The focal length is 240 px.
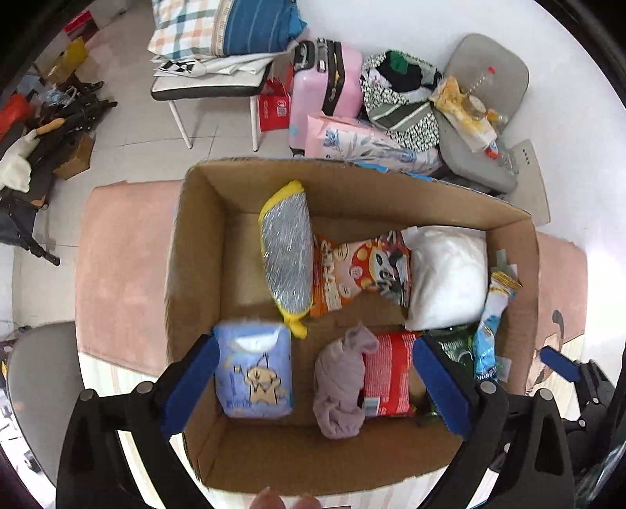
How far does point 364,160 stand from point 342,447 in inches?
31.73

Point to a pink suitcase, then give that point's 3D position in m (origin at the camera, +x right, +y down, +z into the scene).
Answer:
(325, 90), at (0.026, -0.509, 0.559)

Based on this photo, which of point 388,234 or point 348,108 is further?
point 348,108

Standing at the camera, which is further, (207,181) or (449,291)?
(449,291)

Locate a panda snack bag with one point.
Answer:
(360, 270)

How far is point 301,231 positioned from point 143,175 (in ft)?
3.778

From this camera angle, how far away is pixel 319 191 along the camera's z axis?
0.184 m

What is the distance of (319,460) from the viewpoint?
0.541 ft

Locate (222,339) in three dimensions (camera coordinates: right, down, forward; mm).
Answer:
(-80, 62, 190)

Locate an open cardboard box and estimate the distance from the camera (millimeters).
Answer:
(196, 251), 160 millimeters

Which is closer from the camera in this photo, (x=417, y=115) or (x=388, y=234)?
(x=388, y=234)

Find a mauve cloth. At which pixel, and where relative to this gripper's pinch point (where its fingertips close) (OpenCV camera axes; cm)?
(340, 388), offset (2.2, 7.4, 6.5)

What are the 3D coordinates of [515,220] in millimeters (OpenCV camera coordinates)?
(224, -53, 198)

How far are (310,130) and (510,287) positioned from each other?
67.7 cm

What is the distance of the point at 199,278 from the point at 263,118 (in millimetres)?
959

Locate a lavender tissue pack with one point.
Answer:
(254,376)

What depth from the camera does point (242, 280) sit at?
231 mm

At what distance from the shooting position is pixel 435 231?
21.7 cm

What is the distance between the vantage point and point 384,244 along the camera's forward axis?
0.224 metres

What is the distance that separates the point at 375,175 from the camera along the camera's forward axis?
0.154m

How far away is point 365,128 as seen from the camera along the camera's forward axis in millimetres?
662

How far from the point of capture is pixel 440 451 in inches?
6.21
